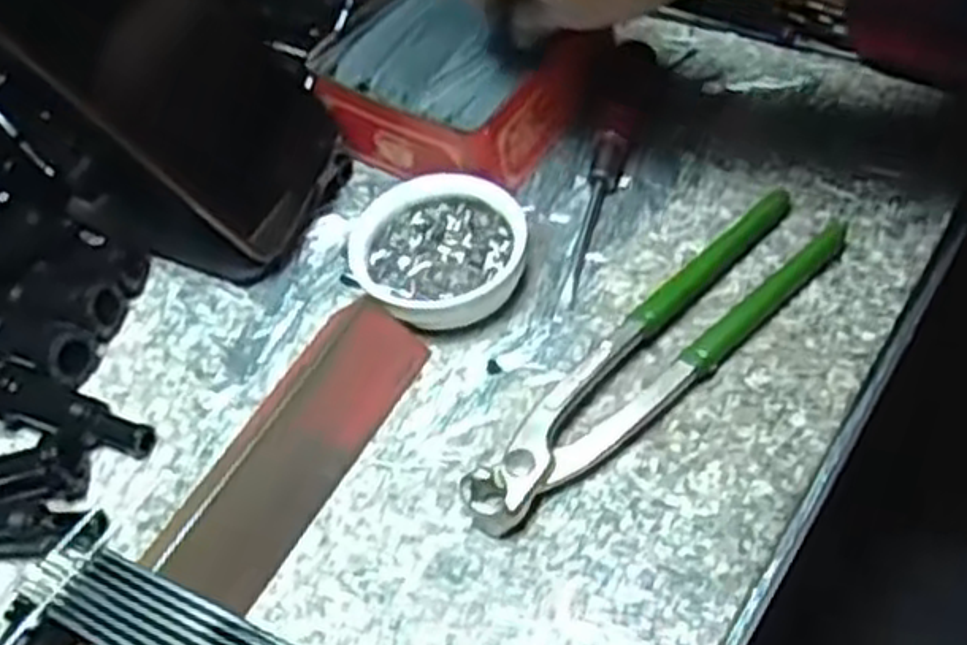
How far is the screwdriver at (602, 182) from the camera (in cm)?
48.8
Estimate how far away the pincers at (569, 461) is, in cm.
43.3
